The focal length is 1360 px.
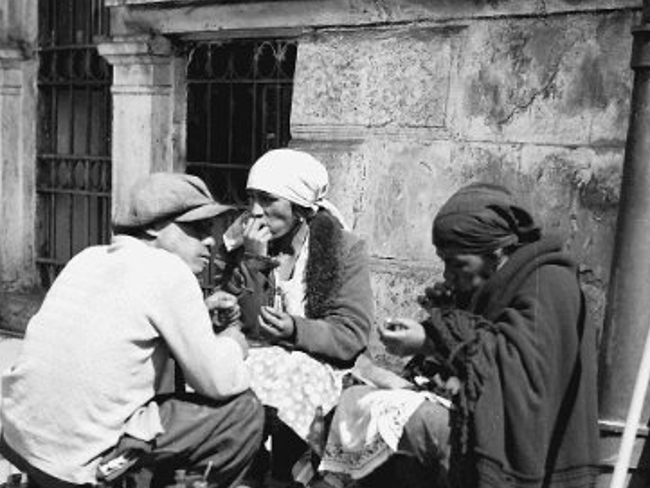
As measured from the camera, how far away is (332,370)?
4.96 metres

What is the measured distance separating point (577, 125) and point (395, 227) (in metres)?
1.17

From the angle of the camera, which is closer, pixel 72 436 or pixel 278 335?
pixel 72 436

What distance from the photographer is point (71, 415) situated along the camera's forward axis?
13.0 feet

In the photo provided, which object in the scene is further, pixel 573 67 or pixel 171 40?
pixel 171 40

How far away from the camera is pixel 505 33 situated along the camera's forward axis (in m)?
6.23

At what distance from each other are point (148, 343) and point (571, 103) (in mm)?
2610

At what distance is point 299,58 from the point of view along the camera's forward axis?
7249mm

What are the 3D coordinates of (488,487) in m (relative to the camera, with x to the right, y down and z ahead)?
(0.52, 0.78, 4.31)

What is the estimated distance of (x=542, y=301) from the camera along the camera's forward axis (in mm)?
4423

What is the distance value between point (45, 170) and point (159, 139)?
1.53 m

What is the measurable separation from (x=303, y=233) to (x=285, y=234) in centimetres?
8

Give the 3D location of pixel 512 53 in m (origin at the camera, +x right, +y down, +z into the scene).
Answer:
(0.85, -0.86, 6.20)

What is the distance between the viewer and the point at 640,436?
5.27m

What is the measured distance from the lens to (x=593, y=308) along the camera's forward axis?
5.84 meters

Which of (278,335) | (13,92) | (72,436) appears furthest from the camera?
(13,92)

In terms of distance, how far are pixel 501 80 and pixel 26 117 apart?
14.6ft

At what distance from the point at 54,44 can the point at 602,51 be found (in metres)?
4.77

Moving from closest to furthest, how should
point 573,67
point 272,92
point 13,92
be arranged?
point 573,67 < point 272,92 < point 13,92

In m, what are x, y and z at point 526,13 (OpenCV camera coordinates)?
(0.90, -1.02, 6.12)

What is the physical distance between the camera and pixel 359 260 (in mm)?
5251

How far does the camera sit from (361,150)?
686 cm

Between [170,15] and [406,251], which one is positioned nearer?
[406,251]
